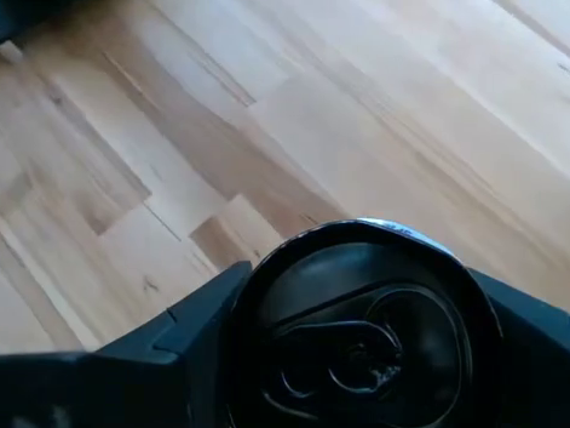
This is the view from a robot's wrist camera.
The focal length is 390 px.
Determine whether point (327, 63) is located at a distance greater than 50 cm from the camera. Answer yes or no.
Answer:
No
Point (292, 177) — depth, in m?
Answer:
0.277
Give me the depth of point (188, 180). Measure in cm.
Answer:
28.3
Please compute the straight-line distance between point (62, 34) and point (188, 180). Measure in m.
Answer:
0.174
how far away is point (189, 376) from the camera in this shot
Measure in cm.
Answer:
6.3
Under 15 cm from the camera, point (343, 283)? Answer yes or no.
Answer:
Yes
